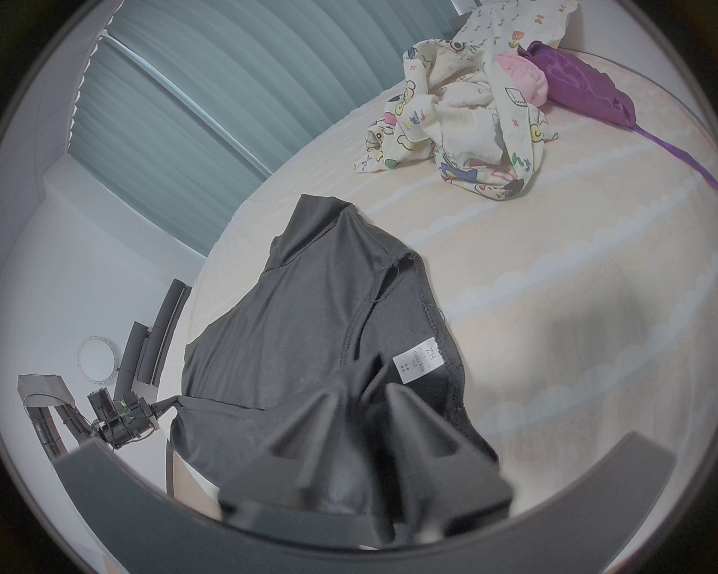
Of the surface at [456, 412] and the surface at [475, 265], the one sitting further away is the surface at [475, 265].
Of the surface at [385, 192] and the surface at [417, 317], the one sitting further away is the surface at [385, 192].
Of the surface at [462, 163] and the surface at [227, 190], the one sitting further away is the surface at [227, 190].
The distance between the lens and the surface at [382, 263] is 16.0 cm.
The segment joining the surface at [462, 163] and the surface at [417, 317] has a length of 14.2 cm.
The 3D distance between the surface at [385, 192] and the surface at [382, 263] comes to 12.9 cm.
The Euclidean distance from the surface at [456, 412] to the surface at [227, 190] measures 205.6 cm.
